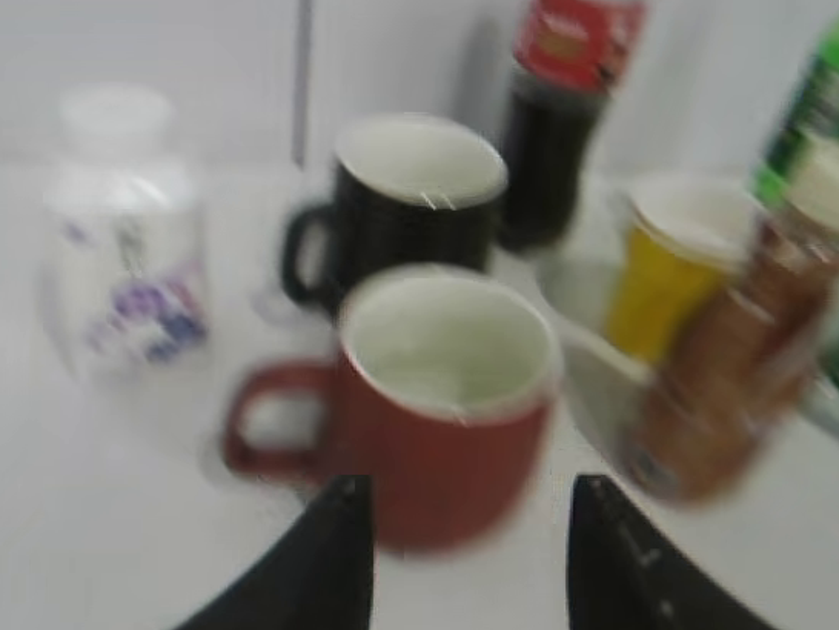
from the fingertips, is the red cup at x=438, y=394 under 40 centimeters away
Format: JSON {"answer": true}
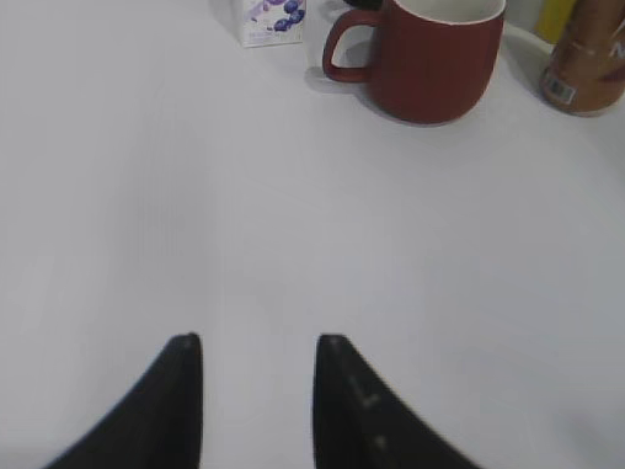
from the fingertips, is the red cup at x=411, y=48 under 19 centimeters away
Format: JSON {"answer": false}
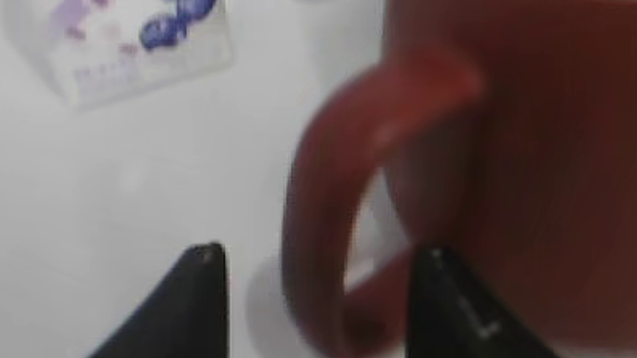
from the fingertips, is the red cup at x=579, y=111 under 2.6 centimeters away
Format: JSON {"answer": false}
